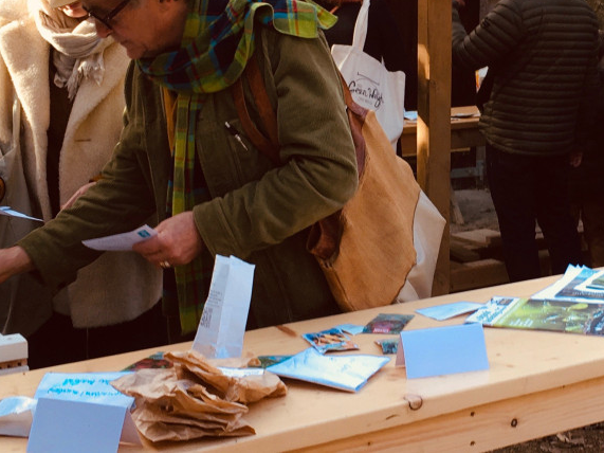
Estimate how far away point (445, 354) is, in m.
2.000
